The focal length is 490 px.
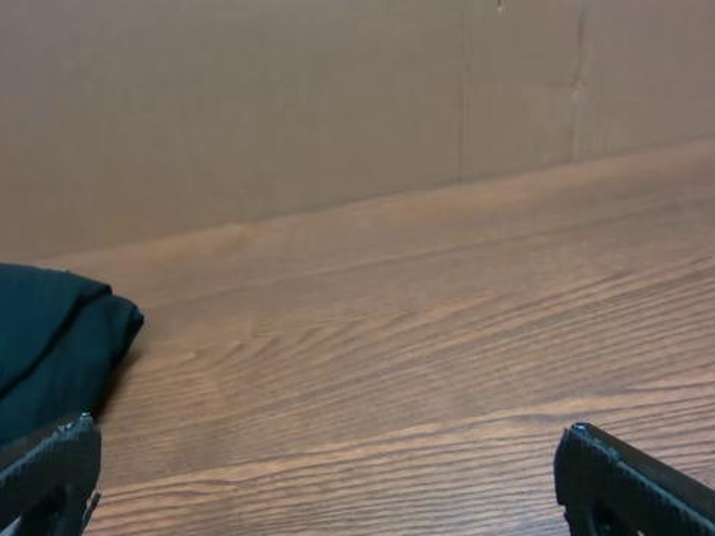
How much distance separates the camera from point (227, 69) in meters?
0.530

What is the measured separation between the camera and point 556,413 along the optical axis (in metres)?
0.301

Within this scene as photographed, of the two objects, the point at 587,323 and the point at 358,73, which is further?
the point at 358,73

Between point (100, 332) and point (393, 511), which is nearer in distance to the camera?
point (393, 511)

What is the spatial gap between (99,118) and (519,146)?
1.671ft

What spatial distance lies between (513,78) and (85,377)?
551mm

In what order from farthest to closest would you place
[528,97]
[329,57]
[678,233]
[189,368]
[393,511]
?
[528,97], [329,57], [678,233], [189,368], [393,511]

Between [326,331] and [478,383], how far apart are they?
12.9cm

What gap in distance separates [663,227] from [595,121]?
0.216m

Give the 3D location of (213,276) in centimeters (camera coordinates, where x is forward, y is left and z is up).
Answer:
(50.1, 15.1, -0.9)

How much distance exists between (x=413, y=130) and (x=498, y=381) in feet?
1.197

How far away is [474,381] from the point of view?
0.332 meters

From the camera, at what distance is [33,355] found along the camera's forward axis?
0.297 metres

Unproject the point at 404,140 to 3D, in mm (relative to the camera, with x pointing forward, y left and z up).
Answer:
(602, -57, 157)

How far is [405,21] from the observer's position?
1.773 ft

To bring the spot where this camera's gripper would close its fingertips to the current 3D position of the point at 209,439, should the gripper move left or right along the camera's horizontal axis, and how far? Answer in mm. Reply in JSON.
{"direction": "left", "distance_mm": 92}

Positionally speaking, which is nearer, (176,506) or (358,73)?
(176,506)

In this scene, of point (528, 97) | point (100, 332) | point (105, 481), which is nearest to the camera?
point (105, 481)

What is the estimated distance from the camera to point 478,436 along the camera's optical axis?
293mm

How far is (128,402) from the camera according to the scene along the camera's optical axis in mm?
351

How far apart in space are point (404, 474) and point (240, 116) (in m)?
0.437

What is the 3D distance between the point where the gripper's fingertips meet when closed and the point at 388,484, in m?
0.199

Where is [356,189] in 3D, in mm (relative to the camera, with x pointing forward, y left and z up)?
(622, 2, 100)

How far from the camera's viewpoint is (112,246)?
1.964ft

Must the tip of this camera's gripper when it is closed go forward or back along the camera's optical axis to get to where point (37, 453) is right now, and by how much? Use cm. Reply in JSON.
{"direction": "back", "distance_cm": 2.2}

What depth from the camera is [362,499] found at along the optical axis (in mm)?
265

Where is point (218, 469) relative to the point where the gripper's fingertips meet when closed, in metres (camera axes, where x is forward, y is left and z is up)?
(0.196, 0.080, -0.090)
